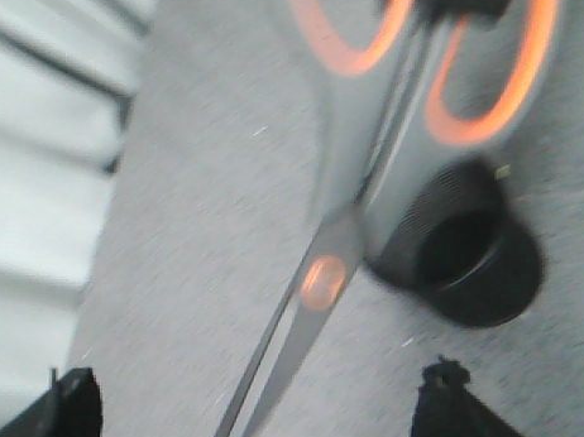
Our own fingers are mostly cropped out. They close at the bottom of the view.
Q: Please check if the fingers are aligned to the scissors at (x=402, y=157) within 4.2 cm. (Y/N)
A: N.
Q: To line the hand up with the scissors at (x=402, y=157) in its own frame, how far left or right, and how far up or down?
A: Right: 0.053 m; up: 0.021 m.
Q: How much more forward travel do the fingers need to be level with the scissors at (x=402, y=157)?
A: 0.120 m.
